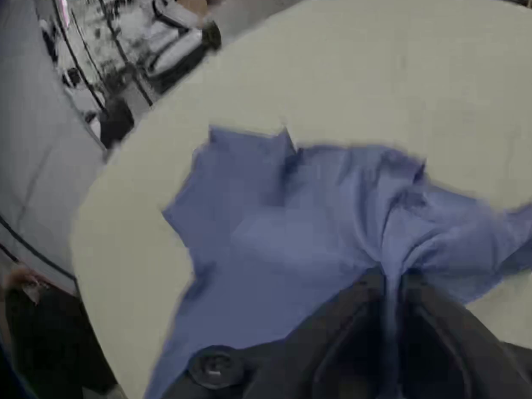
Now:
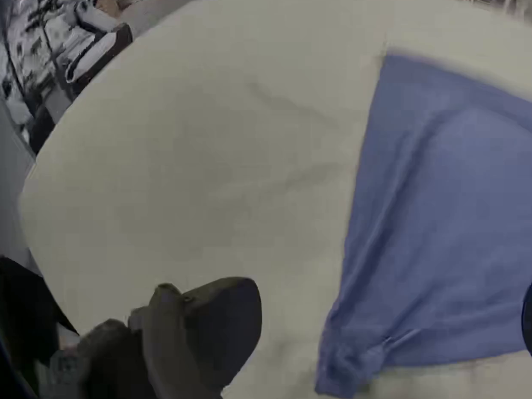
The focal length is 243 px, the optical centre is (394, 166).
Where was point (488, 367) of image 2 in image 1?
out of view
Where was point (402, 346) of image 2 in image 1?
out of view
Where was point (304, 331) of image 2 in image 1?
out of view
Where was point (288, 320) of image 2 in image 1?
out of view
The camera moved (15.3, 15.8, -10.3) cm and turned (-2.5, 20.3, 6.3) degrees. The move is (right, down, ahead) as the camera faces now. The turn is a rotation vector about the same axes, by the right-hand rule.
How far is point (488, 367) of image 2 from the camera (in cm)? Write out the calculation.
Match in image 1: out of view, so can't triangulate
Estimated depth ≈ 18.5 cm
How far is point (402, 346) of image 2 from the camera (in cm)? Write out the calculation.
Match in image 1: out of view, so can't triangulate
Estimated depth ≈ 19.1 cm
